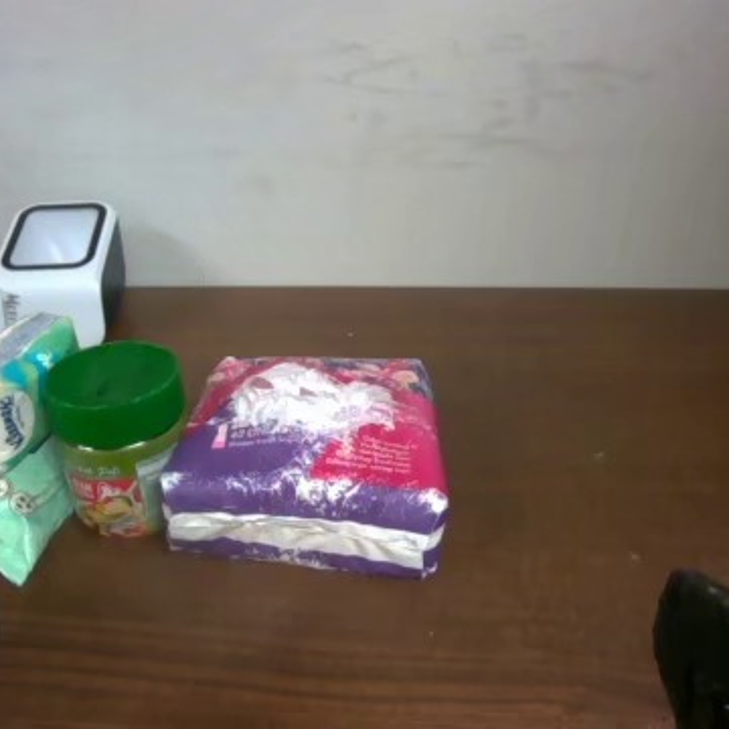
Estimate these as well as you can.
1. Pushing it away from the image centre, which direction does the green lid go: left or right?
left
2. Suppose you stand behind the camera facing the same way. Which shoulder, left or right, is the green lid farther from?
right
